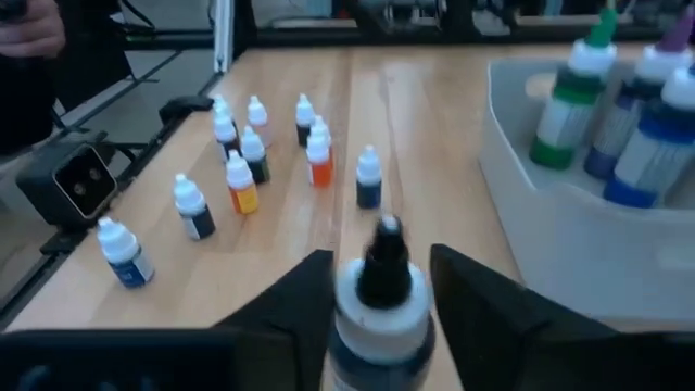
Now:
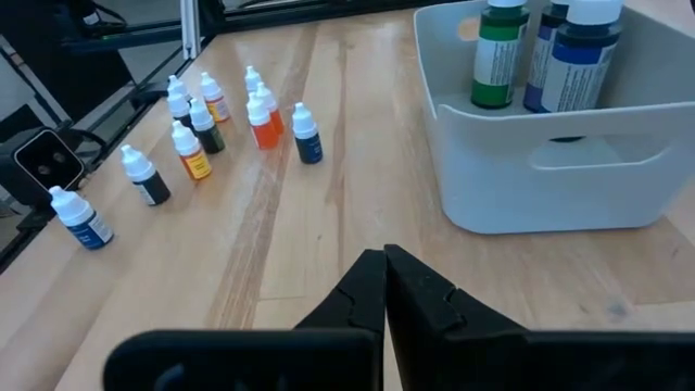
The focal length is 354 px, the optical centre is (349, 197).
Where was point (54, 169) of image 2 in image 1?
[89, 189]
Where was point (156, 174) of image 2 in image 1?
[206, 207]
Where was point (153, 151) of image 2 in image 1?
[191, 173]
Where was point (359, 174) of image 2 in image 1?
[423, 227]
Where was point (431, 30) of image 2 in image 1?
[504, 86]
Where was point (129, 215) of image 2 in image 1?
[170, 249]
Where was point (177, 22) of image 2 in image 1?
[206, 31]
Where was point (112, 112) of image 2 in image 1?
[107, 105]
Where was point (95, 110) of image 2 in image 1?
[90, 100]
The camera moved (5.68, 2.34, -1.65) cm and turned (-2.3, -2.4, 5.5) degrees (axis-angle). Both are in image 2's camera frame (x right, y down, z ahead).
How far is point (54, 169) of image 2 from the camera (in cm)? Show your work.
Match in image 1: (89, 189)
Lens distortion: small
Without the rotation = (89, 189) rotated by (2.3, 2.4, -5.5) degrees = (111, 199)
Disparity in x = 111 − 54 = 57 px
Pixels from centre = 111 − 349 = -238 px
Depth = (focal length × move right − pixels from centre × move ahead) / disparity = (354 × 5.68 − (-238) × (-1.65)) / 57 = (2010.72 − 392.7) / 57 = 1618.02 / 57 = 28.4 cm
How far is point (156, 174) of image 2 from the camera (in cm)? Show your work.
Match in image 1: (206, 207)
Lens distortion: small
Without the rotation = (206, 207) rotated by (2.3, 2.4, -5.5) degrees = (224, 205)
Disparity in x = 224 − 156 = 68 px
Pixels from centre = 224 − 349 = -125 px
Depth = (focal length × move right − pixels from centre × move ahead) / disparity = (354 × 5.68 − (-125) × (-1.65)) / 68 = (2010.72 − 206.25) / 68 = 1804.47 / 68 = 26.5 cm
